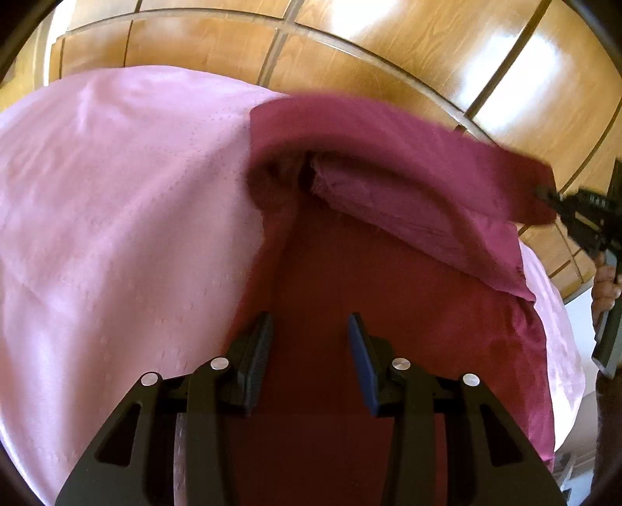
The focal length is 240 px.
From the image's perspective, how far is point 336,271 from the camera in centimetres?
15.7

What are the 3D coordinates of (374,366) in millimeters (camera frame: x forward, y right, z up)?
(79, 23, -39)

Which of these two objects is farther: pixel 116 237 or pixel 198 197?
pixel 198 197

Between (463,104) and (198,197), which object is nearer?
(198,197)

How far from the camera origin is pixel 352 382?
0.387 feet

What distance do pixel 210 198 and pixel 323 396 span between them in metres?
0.144

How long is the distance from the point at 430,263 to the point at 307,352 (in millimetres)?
136

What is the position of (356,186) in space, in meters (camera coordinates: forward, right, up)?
(0.168, 0.033, 0.053)

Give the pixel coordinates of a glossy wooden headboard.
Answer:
(350, 51)

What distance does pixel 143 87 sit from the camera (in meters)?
0.211

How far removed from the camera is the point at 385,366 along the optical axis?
8.0 cm

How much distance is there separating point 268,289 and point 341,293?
4.6 cm

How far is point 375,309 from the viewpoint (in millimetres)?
150

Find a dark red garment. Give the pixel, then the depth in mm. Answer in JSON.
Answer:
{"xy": [388, 280], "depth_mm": 168}

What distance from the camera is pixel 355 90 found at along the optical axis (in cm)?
36.0

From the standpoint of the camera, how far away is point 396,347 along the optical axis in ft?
0.458

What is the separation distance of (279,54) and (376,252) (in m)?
0.409

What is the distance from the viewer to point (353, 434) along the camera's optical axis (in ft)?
0.327

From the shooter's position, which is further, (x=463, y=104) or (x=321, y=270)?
(x=463, y=104)

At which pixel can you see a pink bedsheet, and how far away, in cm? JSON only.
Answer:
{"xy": [116, 202], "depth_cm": 11.9}
